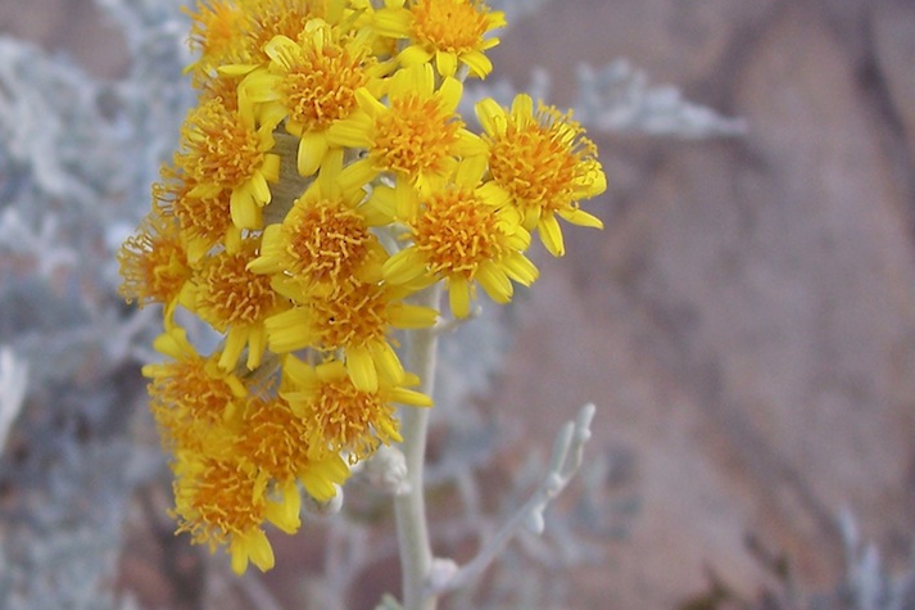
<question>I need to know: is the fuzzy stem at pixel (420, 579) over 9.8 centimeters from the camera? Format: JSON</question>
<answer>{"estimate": true}</answer>
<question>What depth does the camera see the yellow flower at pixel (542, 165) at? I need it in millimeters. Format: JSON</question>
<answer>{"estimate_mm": 174}</answer>
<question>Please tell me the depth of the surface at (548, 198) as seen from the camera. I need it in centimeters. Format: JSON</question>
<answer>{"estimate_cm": 17.5}</answer>
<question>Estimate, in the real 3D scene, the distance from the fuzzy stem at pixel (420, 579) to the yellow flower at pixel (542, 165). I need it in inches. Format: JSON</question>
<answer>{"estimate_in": 1.7}</answer>
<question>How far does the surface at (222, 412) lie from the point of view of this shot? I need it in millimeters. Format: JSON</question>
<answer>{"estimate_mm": 181}</answer>
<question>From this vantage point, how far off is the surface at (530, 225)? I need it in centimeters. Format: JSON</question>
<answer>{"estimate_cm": 17.6}</answer>
